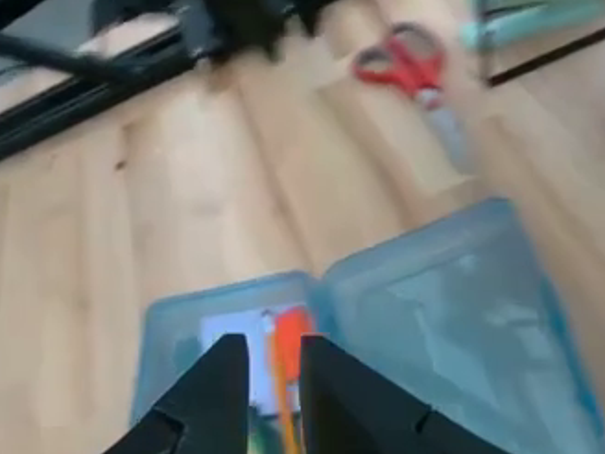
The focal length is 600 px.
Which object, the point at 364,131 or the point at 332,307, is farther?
the point at 364,131

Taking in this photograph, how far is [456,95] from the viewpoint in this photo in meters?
0.52

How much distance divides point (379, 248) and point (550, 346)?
129mm

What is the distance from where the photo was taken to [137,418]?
1.309 ft

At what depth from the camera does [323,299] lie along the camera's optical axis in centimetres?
42.3

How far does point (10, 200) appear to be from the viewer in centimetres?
61.8

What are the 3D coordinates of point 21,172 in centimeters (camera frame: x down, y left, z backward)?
(-6.2, 31.7, -64.7)

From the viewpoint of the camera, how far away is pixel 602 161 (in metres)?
0.44

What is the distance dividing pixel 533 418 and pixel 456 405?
0.04m

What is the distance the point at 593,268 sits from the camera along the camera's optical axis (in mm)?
385

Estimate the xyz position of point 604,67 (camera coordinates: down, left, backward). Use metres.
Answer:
(-0.120, -0.225, -0.493)

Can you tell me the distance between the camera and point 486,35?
1.804 ft

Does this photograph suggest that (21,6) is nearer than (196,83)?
No

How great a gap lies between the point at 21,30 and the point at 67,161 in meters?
0.44

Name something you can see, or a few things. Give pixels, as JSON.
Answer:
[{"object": "pencil", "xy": [286, 362]}]

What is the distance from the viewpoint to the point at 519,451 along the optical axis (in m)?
0.33

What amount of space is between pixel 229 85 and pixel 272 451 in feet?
1.30

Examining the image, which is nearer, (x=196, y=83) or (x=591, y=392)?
(x=591, y=392)
